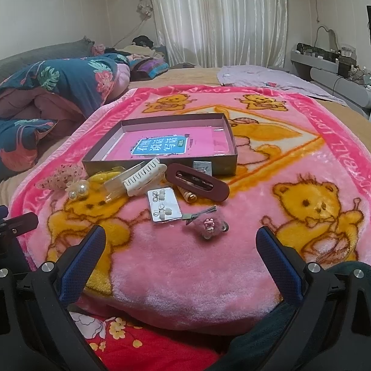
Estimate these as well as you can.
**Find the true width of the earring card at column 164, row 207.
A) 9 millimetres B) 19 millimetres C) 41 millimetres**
C

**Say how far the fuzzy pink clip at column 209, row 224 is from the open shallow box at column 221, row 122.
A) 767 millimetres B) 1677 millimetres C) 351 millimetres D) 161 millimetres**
C

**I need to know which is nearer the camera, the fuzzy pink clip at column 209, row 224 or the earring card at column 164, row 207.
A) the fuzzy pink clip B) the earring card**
A

